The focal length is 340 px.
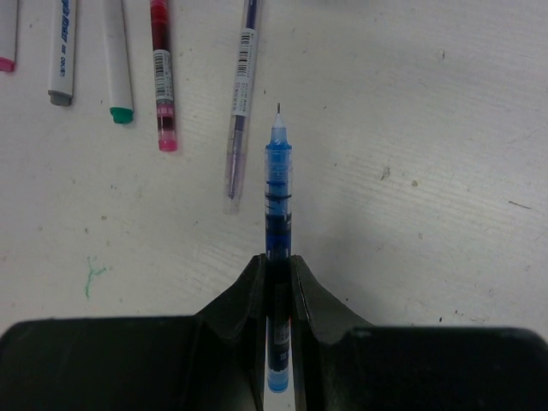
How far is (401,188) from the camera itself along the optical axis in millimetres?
171

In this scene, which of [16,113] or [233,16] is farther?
[16,113]

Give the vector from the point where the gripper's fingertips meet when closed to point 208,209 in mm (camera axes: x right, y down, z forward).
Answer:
(-40, -19, 45)

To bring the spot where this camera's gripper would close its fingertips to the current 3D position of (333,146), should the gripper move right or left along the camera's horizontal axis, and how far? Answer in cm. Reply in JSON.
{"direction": "right", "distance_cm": 2.9}

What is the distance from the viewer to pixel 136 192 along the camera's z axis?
8.10 inches

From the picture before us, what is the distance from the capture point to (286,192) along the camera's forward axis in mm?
116

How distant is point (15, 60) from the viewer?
23.0 cm

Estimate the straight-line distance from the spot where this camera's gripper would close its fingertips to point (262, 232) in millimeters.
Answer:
39

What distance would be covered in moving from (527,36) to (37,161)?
29.4 cm

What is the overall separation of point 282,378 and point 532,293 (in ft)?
0.404

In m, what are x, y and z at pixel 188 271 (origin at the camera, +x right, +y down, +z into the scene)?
(-0.054, 0.036, 0.196)

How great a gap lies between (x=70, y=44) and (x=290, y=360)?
9.26 inches

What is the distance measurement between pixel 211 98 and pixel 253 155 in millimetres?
43

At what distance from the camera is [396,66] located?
0.173m

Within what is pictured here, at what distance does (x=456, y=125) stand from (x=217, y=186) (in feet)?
0.428

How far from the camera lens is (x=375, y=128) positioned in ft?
0.574

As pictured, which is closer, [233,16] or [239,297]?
[239,297]

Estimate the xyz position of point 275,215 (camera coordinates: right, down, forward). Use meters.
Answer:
(-0.002, 0.002, 0.117)

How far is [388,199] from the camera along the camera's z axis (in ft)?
0.566

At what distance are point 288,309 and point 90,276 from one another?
5.83 inches

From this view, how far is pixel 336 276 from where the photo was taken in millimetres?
177

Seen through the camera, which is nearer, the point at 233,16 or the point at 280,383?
the point at 280,383

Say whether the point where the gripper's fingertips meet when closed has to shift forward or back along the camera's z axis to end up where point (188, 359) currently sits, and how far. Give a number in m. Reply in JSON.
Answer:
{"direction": "back", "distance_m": 0.112}

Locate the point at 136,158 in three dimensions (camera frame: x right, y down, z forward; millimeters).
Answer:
(-89, -32, 206)

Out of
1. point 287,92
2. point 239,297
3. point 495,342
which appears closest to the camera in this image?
point 495,342

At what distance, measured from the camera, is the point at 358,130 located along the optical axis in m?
0.177

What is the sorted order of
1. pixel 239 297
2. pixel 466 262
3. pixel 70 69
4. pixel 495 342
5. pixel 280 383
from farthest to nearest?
pixel 70 69 → pixel 466 262 → pixel 280 383 → pixel 239 297 → pixel 495 342
